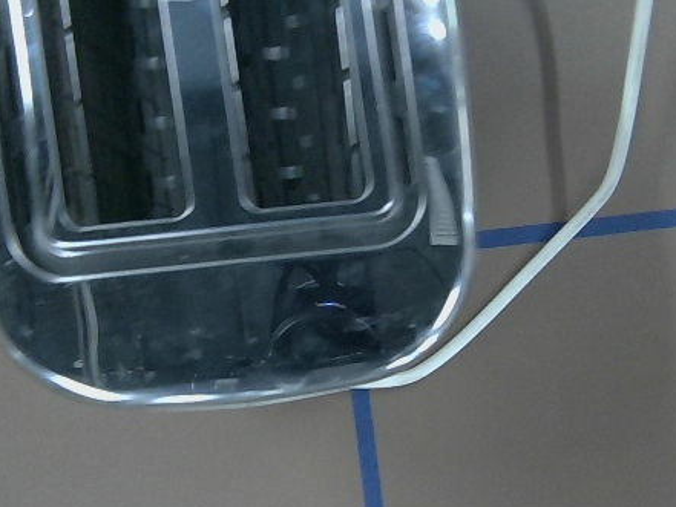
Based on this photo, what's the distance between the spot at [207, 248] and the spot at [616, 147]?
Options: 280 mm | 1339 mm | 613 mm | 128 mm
280 mm
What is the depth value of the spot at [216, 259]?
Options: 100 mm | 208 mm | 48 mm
208 mm
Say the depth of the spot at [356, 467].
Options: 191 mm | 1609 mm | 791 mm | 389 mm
389 mm
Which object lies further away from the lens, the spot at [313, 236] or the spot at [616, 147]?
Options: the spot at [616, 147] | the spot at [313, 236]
the spot at [616, 147]
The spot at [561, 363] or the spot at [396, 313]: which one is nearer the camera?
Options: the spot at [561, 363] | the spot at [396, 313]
the spot at [396, 313]
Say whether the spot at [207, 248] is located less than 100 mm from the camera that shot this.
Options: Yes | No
No
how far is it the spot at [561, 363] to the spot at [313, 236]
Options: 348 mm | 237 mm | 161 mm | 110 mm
237 mm
